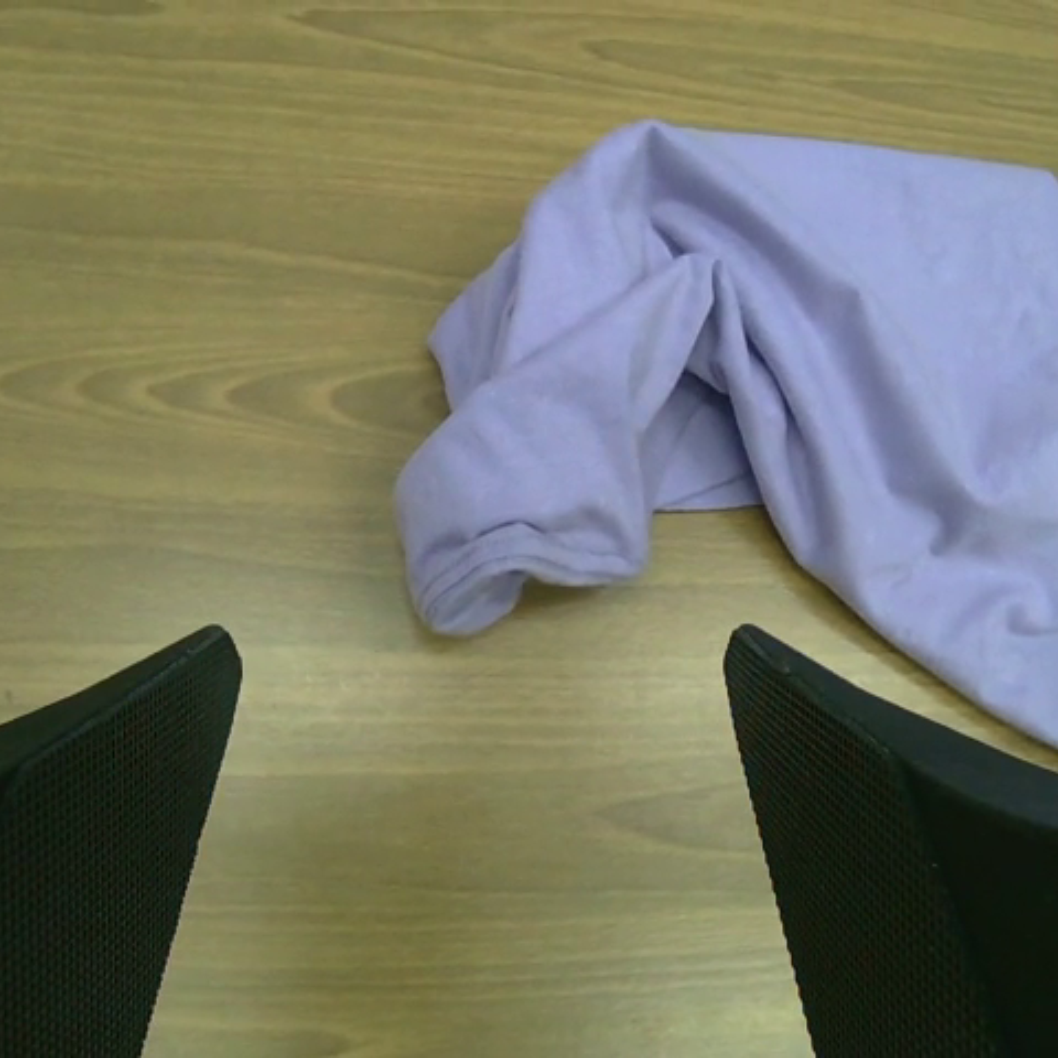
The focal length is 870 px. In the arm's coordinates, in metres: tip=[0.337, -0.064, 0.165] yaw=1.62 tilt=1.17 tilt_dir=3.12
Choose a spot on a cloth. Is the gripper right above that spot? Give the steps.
Cloth: pixel (920, 353)
Where the gripper would land: (424, 719)
Gap right in the picture ≈ 0.171 m
Gap up in the picture ≈ 0.128 m
Picture right, in the arm's axes = (cos(yaw), sin(yaw)) = (cos(1.62), sin(1.62)) = (-0.049, 0.999)
Picture up, in the arm's axes = (-sin(yaw), cos(yaw)) = (-0.999, -0.049)
Move = gap right × picture right + gap up × picture up = 0.171 × (-0.049, 0.999) + 0.128 × (-0.999, -0.049) = (-0.136, 0.165) m
Target = tip + move = (0.337, -0.064) + (-0.136, 0.165) = (0.201, 0.101) m
Distance to move = √((-0.136)² + 0.165²) = 0.214 m
Lined up (within 0.02 m)? 0.214 ≥ 0.02, so no
